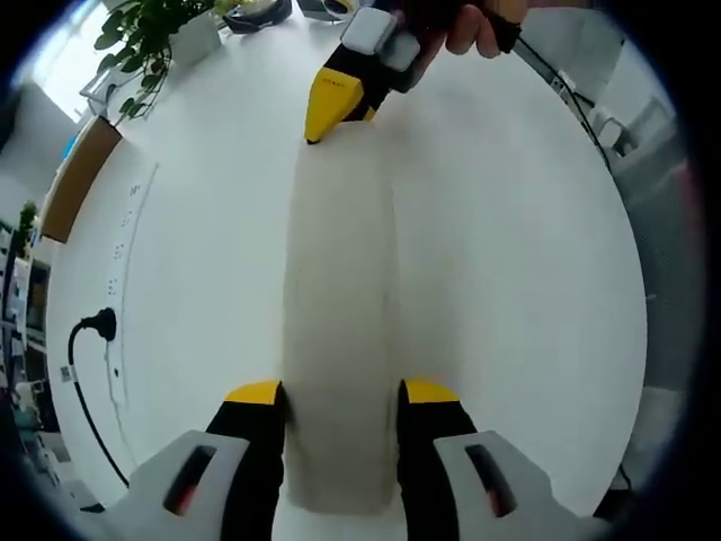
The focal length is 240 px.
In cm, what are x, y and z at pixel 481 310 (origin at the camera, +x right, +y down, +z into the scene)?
(7.6, 2.2, 12.4)

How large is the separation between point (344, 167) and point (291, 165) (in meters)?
0.064

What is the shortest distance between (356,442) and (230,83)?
411 mm

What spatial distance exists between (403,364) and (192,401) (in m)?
0.153

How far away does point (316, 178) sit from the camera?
0.120 metres

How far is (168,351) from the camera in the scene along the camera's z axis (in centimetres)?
13.9

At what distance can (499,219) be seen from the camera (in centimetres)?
13.6

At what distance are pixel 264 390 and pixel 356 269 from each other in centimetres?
6.9

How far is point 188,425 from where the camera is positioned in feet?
0.403

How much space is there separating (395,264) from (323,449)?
0.095 m

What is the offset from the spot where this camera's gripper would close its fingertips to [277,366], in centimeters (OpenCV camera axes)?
(-4.2, 0.5, 0.5)

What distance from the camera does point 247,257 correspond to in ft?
0.487

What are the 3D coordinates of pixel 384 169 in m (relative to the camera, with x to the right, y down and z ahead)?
(0.018, -0.057, 0.123)

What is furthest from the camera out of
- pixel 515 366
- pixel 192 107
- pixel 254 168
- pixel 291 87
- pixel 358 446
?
pixel 192 107

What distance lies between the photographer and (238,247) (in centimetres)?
15.1

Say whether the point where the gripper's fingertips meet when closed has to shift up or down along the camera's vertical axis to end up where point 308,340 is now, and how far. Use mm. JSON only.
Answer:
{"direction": "up", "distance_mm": 20}

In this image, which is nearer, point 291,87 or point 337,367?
point 337,367

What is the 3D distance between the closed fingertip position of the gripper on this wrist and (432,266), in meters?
0.074

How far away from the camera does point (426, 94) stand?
0.174 meters

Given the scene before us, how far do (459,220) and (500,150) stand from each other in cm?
8.9

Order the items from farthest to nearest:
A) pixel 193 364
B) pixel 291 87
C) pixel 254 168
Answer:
pixel 291 87 → pixel 254 168 → pixel 193 364

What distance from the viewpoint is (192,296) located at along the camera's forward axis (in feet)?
0.482

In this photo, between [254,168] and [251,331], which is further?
[254,168]

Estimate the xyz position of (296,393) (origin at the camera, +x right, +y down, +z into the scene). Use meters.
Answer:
(-0.025, 0.054, 0.095)

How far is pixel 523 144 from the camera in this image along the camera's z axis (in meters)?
0.150

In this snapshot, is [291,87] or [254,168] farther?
[291,87]

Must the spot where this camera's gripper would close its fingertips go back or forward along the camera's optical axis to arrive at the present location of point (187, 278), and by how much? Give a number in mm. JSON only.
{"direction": "forward", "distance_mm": 27}
